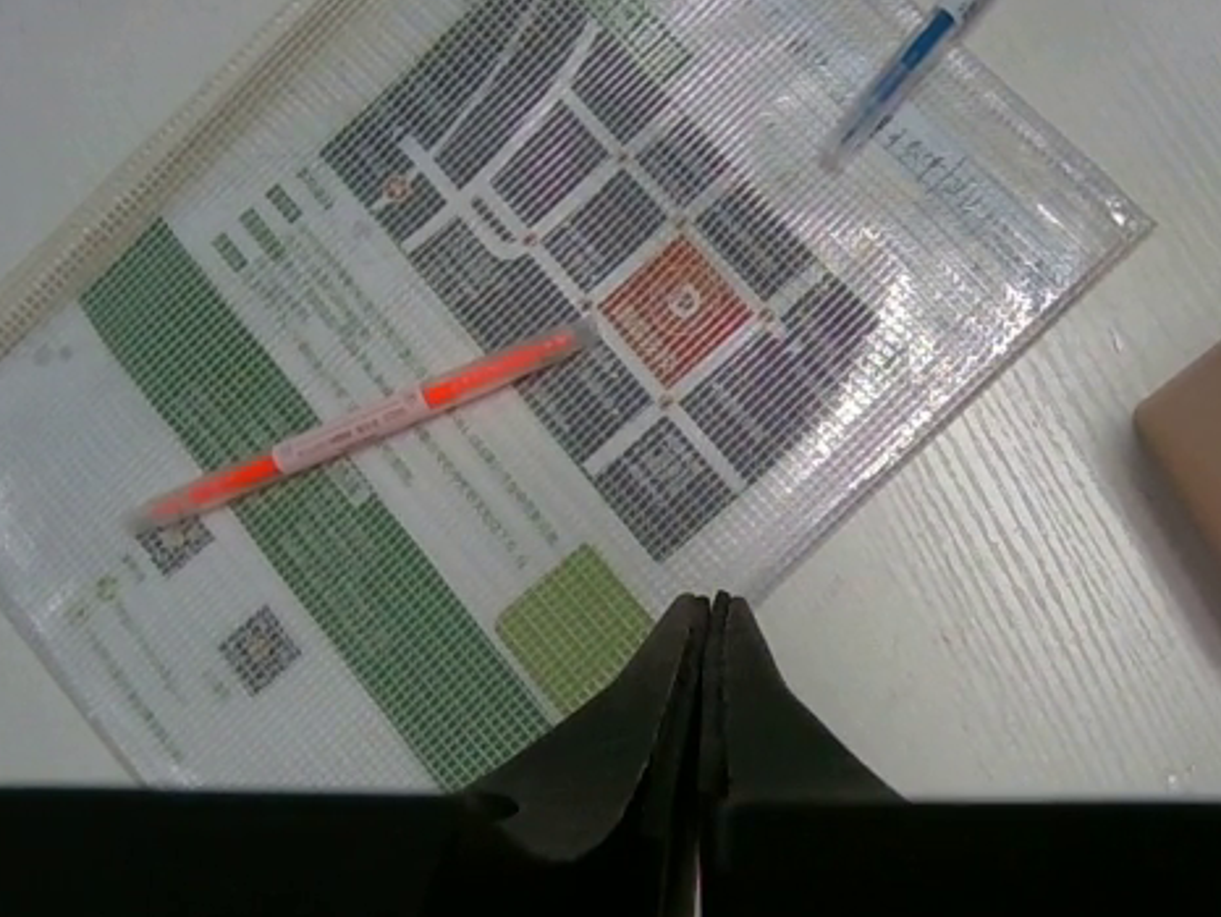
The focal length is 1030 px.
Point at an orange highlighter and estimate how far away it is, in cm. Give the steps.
Pixel: (496, 373)
Opposite edges: (131, 523), (596, 330)
Size in the image = sqrt((596 - 131)**2 + (523 - 330)**2) = 503 px
Actual size ~ 15.4 cm
Depth = focal length * actual size / size in the image = 1030 * 15.4 / 503 = 31.5 cm
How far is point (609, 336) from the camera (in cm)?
30.0
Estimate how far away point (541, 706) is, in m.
0.291
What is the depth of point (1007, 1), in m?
0.297
